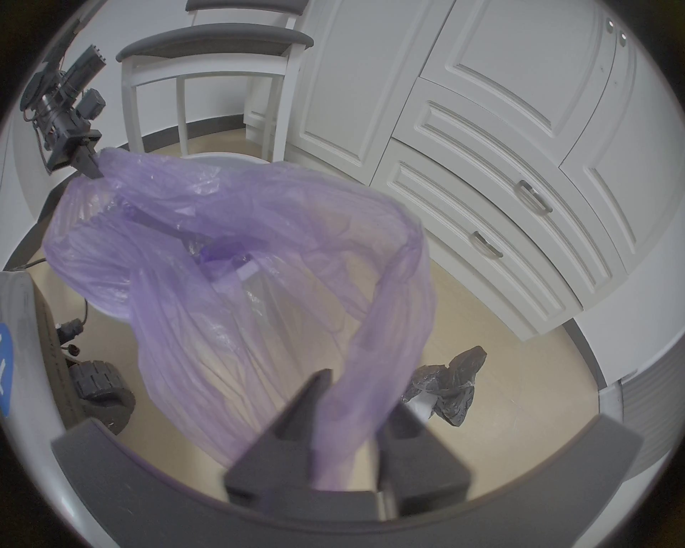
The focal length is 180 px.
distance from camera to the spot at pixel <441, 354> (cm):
38.3
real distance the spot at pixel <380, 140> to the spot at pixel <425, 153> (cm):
13.9
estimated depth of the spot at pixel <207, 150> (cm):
63.5
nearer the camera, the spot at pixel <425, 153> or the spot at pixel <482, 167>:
spot at pixel <482, 167>
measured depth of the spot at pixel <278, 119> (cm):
30.8
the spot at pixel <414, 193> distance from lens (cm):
49.8
